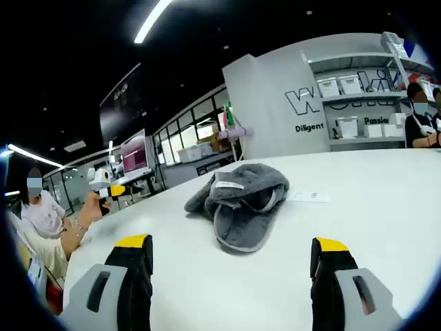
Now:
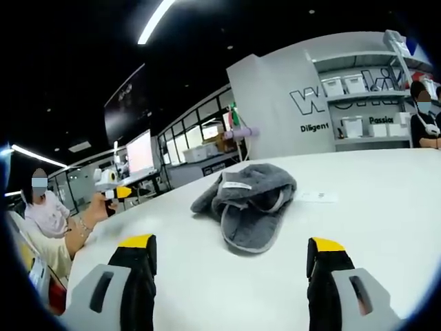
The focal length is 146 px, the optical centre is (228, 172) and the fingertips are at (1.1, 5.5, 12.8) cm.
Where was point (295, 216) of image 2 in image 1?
[287, 215]
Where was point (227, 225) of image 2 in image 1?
[219, 224]
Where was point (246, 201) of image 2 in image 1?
[239, 200]
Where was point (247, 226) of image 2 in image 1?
[239, 225]
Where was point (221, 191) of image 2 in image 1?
[213, 191]
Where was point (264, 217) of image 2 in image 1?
[257, 217]
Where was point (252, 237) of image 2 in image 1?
[244, 236]
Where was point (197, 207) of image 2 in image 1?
[190, 206]
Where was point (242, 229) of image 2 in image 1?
[234, 228]
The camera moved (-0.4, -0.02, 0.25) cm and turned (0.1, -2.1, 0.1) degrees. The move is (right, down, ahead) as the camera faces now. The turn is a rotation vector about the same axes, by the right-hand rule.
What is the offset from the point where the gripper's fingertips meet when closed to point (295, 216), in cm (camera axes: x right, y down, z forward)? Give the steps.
Match in image 1: (287, 215)
Lens distortion: too large to triangulate
Depth by eye ≈ 26.3 cm
Right of the camera ≈ 13.3 cm
Down from the camera ≈ 8.8 cm
Offset = (right, down, depth) − fingertips = (13.3, 8.8, 26.3) − (1.1, 5.5, 12.8) = (12.2, 3.3, 13.5) cm
Would the fingertips close on that exact spot? no
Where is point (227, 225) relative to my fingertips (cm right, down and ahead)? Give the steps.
Match in image 1: (219, 224)
Lens distortion: small
Without the rotation = (219, 224) rotated by (-0.1, 2.1, -0.1) degrees = (224, 224)
Shift in x = 224 − 227 = -3 px, too small to triangulate
Depth by eye ≈ 26.3 cm
Right of the camera ≈ -0.4 cm
Down from the camera ≈ 9.9 cm
Offset = (right, down, depth) − fingertips = (-0.4, 9.9, 26.3) − (1.1, 5.5, 12.8) = (-1.5, 4.4, 13.5) cm
Would the fingertips close on that exact spot? no
